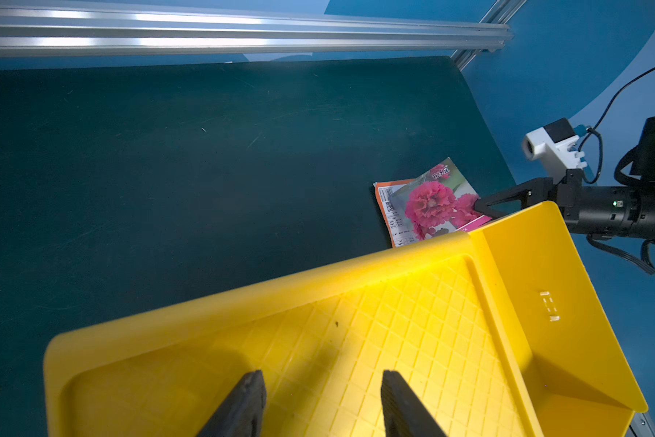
The orange seed bag at (384, 189) sideways from the fingers: how far?
=> right: 10.3 cm
Forward distance along the approach axis, fingertips to the orange seed bag at (384, 189)?
=> 33.0 cm
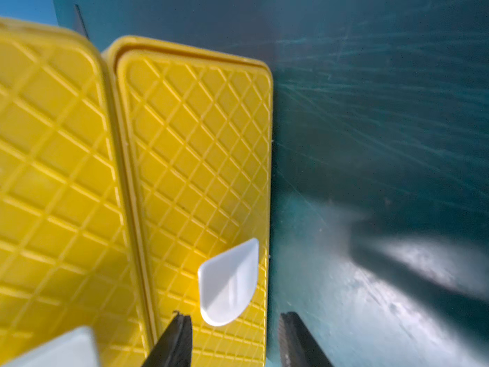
The white tab handle sideways from the fingers: how far?
=> left: 0.5 cm
Forward distance along the approach axis, fingertips to the white tab handle?
=> 1.5 cm
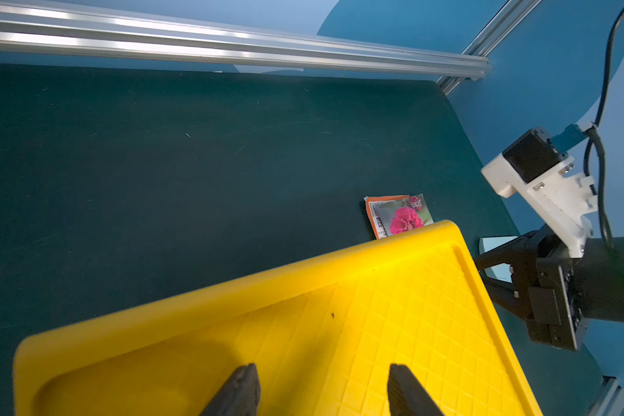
The metal rail at (195, 45) sideways from the fingers: how far?
=> left: 16.1 cm
Forward distance along the approach axis, fingertips to the metal rail at (195, 45)?
=> 32.2 cm
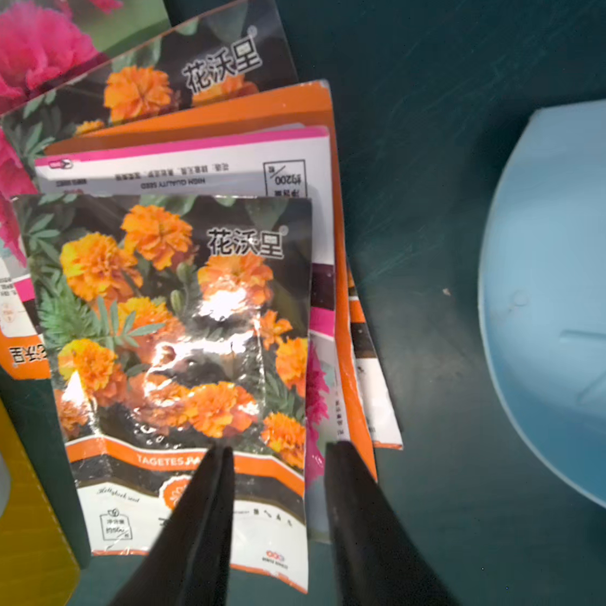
The orange seed bag at (174, 322) sideways from the fingers: how far?
=> left: 4.2 cm
Forward distance along the approach axis, fingertips to the orange seed bag at (174, 322)?
=> 5.2 cm
